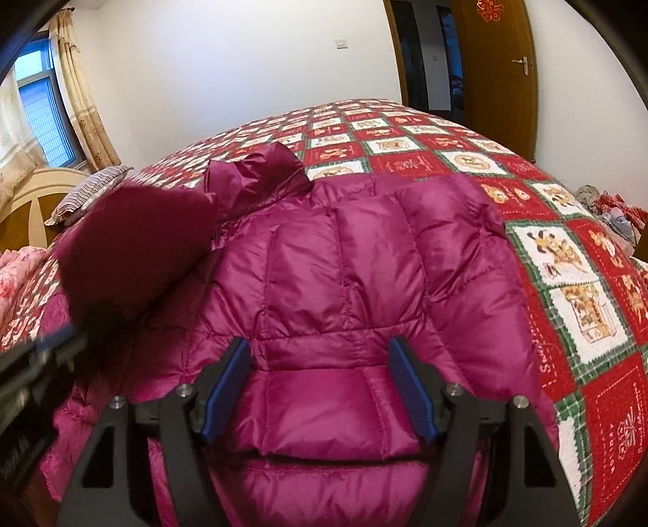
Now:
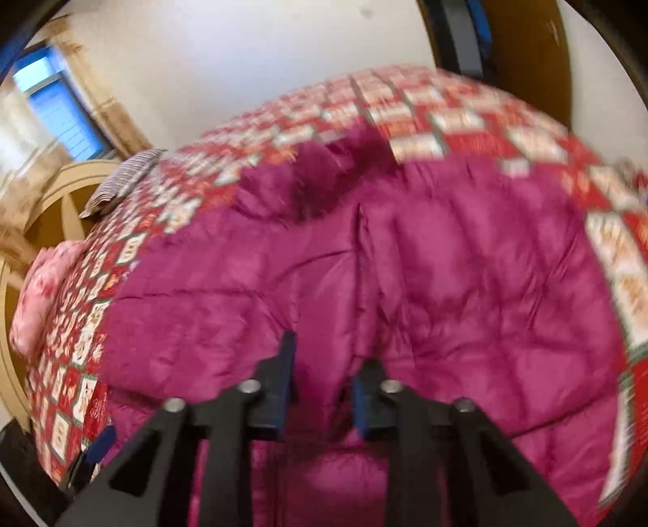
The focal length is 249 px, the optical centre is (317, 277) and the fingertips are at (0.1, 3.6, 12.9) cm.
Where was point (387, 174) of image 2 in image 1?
[298, 195]
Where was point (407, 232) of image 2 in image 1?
[280, 247]
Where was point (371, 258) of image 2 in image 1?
[242, 269]
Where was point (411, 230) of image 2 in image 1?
[285, 245]
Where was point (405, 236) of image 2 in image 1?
[277, 251]
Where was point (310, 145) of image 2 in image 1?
[220, 164]
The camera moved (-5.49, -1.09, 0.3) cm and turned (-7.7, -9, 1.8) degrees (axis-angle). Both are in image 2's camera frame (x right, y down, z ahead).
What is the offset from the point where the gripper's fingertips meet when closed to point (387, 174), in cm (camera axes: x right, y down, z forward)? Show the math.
Same point in image 1: (298, 195)
Lens distortion: too large to triangulate
Depth ≈ 20.8 cm
Right of the camera ≈ 6.5 cm
Down from the camera ≈ -9.4 cm
From the fingertips = (right, down, depth) - fingertips = (6.5, -9.4, 20.8) - (0.1, 3.6, 12.9) = (6.4, -13.0, 7.9) cm
Between the fingers? no
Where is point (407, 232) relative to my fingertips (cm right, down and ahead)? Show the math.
Same point in image 1: (280, 247)
Lens distortion: small
Corrected for the turn = (280, 247) rotated by (7.7, 9, -1.8) degrees = (318, 213)
Parallax in x = 318 - 407 = -89 px
Pixels from centre = 318 - 317 = 1 px
Depth = (focal length · move right - pixels from centre · move ahead) / parallax = (249 · (-5.49) - 1 · 0.3) / (-89) = (-1367.01 - 0.3) / (-89) = -1367.31 / (-89) = 15.4 cm
Right of the camera ≈ 5.9 cm
Down from the camera ≈ -2.9 cm
From the fingertips = (right, down, depth) - fingertips = (5.9, -2.9, 15.4) - (0.1, 3.6, 12.9) = (5.8, -6.5, 2.5) cm
Between the fingers? no
